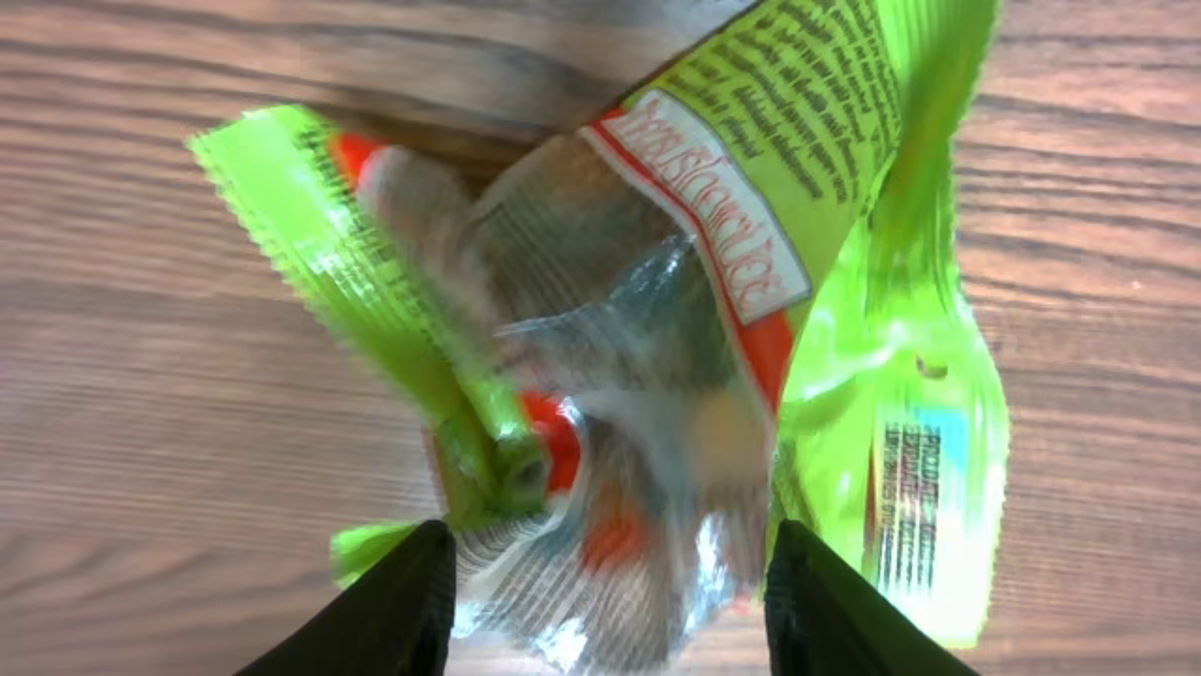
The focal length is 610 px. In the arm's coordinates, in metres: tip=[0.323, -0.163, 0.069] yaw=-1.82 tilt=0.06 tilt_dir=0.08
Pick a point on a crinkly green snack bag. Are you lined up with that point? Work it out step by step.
Crinkly green snack bag: at (668, 331)
Where the gripper would land: (600, 491)
Gap right in the image ≈ 0.011 m
Gap up in the image ≈ 0.031 m
Image right, in the arm's axes = (cos(yaw), sin(yaw)) = (cos(-1.82), sin(-1.82)) = (-0.247, -0.969)
Image up, in the arm's axes = (-sin(yaw), cos(yaw)) = (0.969, -0.247)
Move = gap right · image right + gap up · image up = 0.011 · (-0.247, -0.969) + 0.031 · (0.969, -0.247) = (0.027, -0.018) m
New position = tip + move = (0.323, -0.163) + (0.027, -0.018) = (0.350, -0.181) m
Distance to move = √(0.027² + (-0.018)²) = 0.032 m
Lined up (within 0.02 m)? 0.032 ≥ 0.02, so no
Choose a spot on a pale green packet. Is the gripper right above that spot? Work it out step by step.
Pale green packet: at (894, 415)
Where the gripper would land: (600, 491)
Gap right in the image ≈ 0.066 m
Gap up in the image ≈ -0.001 m
Image right, in the arm's axes = (cos(yaw), sin(yaw)) = (cos(-1.82), sin(-1.82)) = (-0.247, -0.969)
Image up, in the arm's axes = (-sin(yaw), cos(yaw)) = (0.969, -0.247)
Move = gap right · image right + gap up · image up = 0.066 · (-0.247, -0.969) + (-0.001) · (0.969, -0.247) = (-0.017, -0.064) m
New position = tip + move = (0.323, -0.163) + (-0.017, -0.064) = (0.306, -0.227) m
Distance to move = √((-0.017)² + (-0.064)²) = 0.066 m
Lined up (within 0.02 m)? 0.066 ≥ 0.02, so no
